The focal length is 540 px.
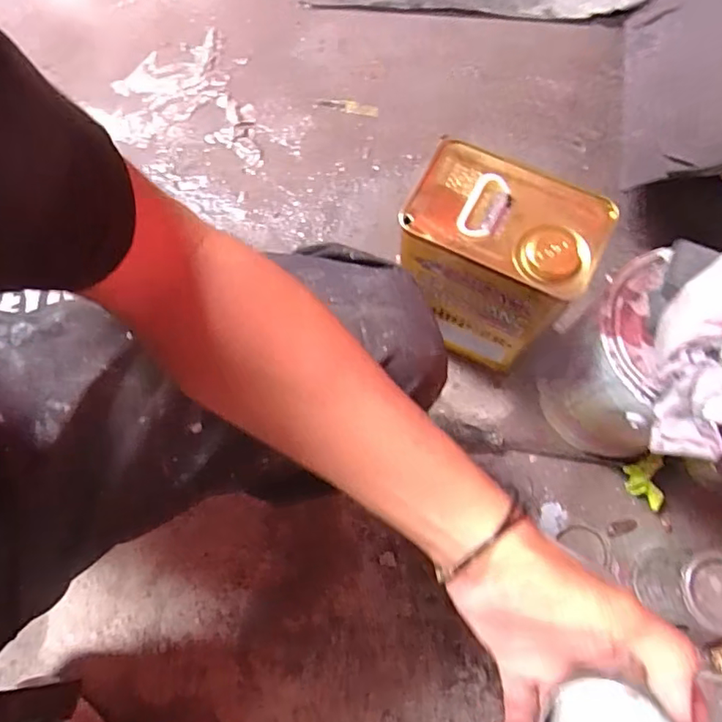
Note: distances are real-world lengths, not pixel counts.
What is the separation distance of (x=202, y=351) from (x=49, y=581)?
221mm

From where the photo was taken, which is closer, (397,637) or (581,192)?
(581,192)

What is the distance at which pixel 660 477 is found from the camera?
2.048ft

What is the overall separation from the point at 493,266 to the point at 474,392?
24.6 cm

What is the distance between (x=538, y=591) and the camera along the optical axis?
27.3cm

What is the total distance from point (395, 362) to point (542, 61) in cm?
64.5

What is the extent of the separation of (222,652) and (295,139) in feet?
2.178

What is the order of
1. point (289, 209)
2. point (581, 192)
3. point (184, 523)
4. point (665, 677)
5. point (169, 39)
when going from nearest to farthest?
point (665, 677) < point (581, 192) < point (184, 523) < point (289, 209) < point (169, 39)

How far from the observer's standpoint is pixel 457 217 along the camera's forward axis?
18.03 inches

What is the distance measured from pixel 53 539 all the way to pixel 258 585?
0.309 meters

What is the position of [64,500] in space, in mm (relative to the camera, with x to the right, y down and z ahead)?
(-185, 87, 338)

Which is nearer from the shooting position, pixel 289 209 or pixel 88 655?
pixel 88 655

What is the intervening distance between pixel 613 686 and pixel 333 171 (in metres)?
0.665

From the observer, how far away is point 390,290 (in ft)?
1.223

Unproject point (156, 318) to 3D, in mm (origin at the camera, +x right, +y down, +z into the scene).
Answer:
(-102, -21, 270)

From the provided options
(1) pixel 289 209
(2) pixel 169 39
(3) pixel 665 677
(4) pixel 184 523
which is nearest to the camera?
(3) pixel 665 677

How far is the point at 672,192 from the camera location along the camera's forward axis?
715mm

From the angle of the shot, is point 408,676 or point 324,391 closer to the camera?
point 324,391

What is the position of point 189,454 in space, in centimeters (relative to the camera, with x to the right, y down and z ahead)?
(-11.1, 6.0, 35.0)

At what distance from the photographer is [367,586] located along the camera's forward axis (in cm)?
59.8

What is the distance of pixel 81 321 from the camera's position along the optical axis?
33.5cm

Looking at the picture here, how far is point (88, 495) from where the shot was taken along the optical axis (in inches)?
13.60

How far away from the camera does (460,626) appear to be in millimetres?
580
